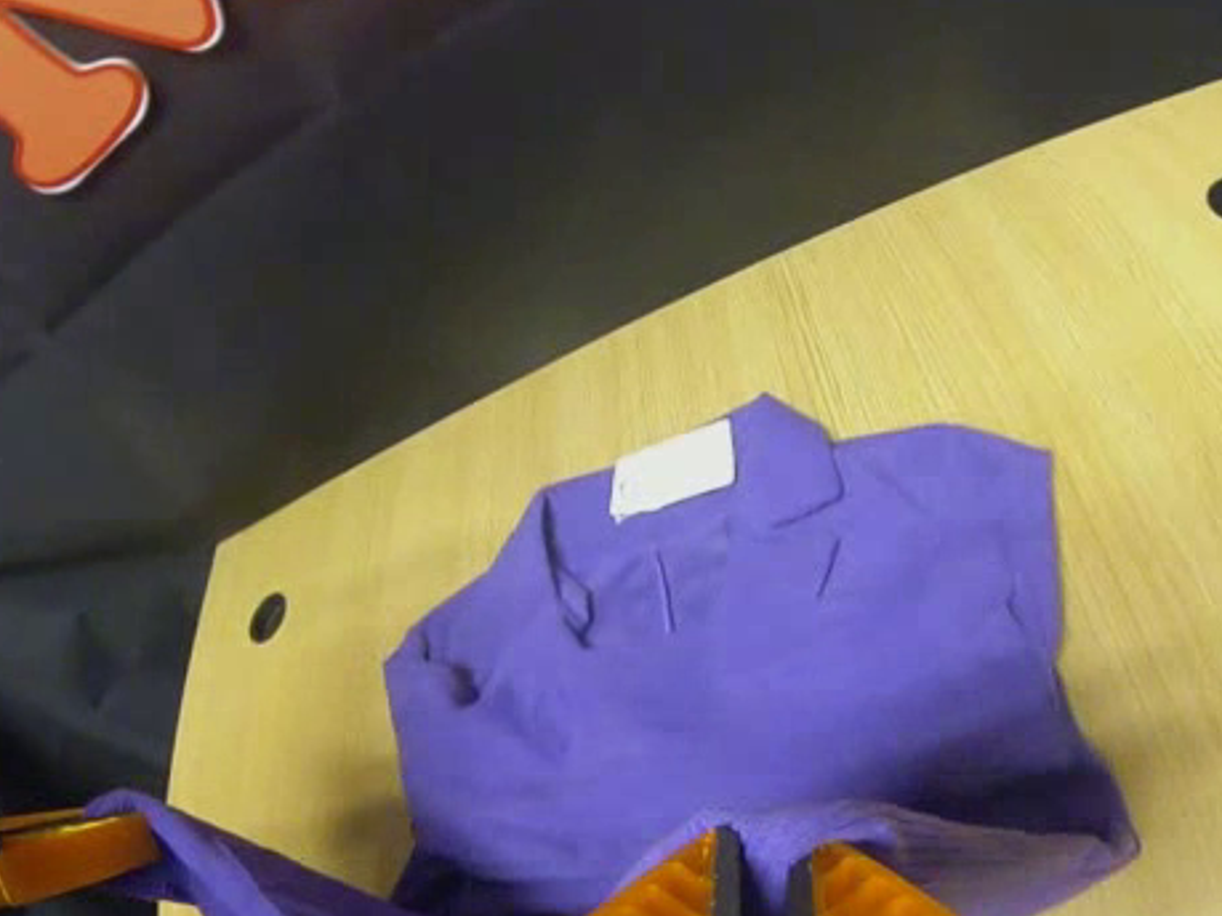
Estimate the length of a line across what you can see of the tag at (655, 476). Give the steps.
Physical size ≈ 8.1 cm
Endpoints: (609, 493), (732, 449)
Apparent size = √((732 - 609)² + (493 - 449)²) = 131 px
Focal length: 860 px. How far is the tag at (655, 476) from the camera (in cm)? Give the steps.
Depth = focal length · physical size / apparent size = 860 · 8.1 / 131 = 53.2 cm
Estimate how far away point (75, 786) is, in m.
0.756
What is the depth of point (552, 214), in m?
0.526
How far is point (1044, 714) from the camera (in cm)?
31.7
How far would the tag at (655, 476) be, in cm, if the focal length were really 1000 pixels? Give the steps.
Depth = focal length · physical size / apparent size = 1000 · 8.1 / 131 = 61.8 cm
